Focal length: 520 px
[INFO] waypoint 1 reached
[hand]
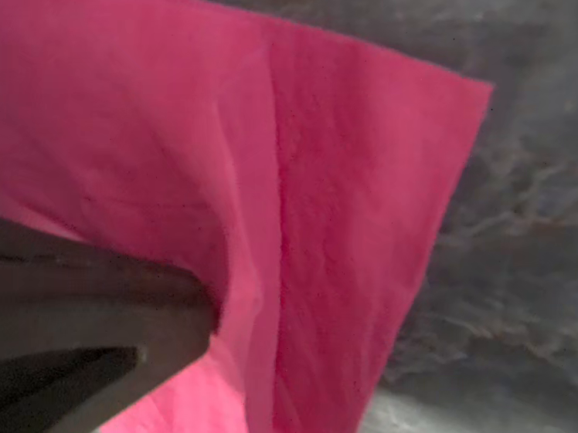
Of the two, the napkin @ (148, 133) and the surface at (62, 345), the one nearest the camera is the surface at (62, 345).
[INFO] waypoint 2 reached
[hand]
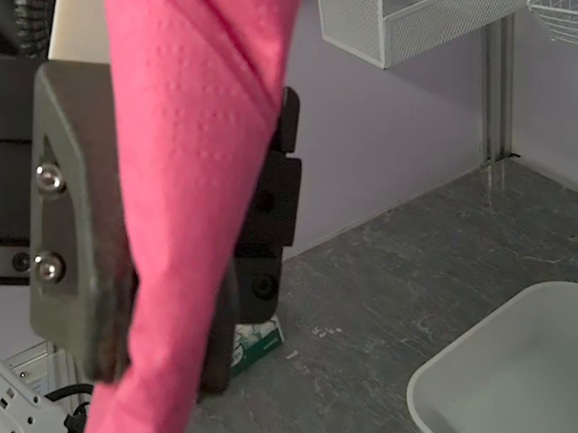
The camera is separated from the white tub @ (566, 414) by 23.2 in.
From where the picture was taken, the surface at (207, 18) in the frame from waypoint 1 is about 3.7 in away.
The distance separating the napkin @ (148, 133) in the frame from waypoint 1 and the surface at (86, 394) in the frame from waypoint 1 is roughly 1.9 in.
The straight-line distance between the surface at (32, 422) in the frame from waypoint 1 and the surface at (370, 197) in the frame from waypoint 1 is 2.9 in.
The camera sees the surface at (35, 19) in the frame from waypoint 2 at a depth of 5.7 in.
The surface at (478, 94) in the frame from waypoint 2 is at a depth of 36.7 in.
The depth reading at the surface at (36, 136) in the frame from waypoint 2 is 4.6 in.
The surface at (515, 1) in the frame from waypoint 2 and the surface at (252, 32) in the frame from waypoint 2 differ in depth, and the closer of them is the surface at (252, 32) in the frame from waypoint 2.
